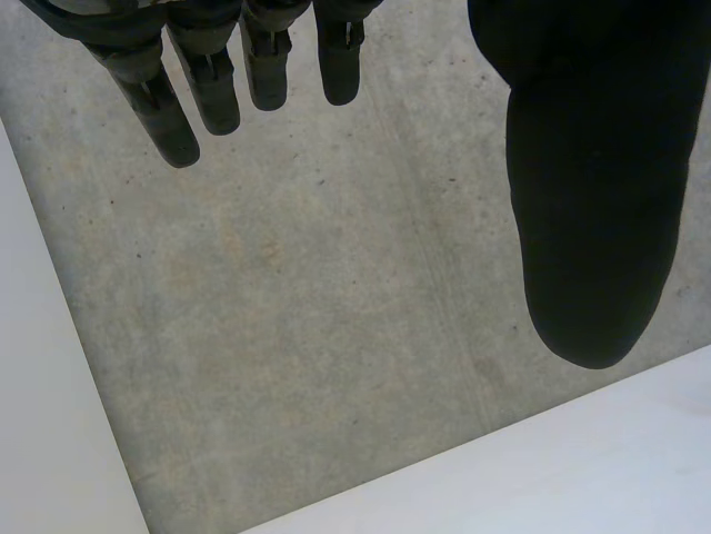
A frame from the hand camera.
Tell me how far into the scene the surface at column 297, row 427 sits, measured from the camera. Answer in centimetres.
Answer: 70.4 cm
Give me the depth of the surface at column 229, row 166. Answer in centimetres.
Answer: 69.4 cm
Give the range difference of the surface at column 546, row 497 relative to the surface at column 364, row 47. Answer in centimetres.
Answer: -18.2 cm
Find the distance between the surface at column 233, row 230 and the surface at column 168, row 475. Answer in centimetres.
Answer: 40.0 cm
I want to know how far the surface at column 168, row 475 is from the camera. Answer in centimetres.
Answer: 68.3 cm
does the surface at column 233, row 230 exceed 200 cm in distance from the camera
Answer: no
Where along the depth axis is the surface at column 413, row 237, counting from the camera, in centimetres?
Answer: 72.5 cm
